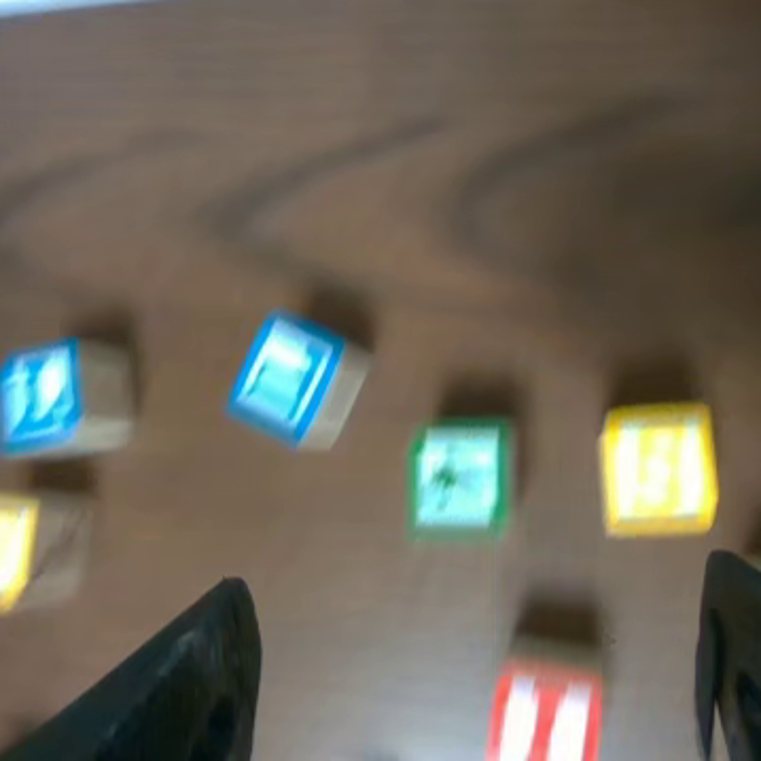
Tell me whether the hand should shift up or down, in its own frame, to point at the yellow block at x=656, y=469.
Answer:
down
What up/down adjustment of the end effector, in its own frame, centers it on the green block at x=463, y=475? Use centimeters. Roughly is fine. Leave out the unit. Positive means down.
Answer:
4
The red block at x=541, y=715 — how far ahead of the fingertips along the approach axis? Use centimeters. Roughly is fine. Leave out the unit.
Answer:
7
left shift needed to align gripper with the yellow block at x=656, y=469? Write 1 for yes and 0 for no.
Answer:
0
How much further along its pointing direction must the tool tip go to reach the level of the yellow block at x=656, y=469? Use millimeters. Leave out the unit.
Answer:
98
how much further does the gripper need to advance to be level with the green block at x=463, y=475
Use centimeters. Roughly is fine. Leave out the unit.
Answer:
10
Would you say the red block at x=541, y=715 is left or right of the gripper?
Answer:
right
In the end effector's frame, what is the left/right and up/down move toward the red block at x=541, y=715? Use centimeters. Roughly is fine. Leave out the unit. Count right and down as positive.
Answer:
[2, 10]
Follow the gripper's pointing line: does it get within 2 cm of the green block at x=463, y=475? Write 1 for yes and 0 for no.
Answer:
0
